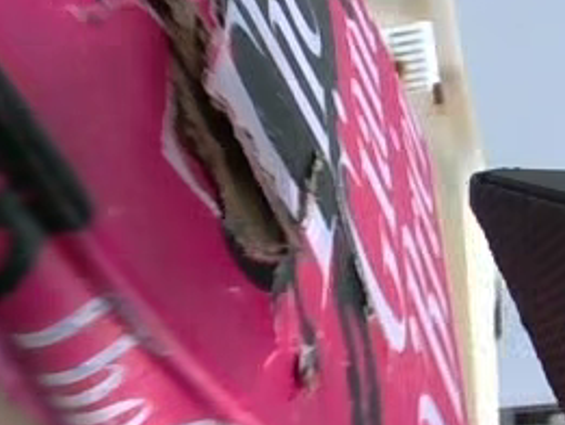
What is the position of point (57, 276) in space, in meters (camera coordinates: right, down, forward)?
(-0.019, 0.006, 0.071)

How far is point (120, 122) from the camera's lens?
0.270 ft

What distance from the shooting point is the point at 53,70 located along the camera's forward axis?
72 millimetres

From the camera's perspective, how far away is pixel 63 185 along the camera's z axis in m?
0.069

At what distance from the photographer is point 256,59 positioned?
0.408 feet

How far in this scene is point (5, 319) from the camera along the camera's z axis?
7.4 centimetres

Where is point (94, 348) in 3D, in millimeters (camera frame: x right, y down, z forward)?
(-17, 12, 76)

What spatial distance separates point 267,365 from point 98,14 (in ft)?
0.144

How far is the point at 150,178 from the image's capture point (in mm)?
85

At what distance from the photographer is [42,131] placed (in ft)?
0.223

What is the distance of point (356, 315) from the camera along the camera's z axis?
0.143 m

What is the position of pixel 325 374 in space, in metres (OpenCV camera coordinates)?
(0.006, 0.022, 0.120)

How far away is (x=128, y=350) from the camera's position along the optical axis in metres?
0.077
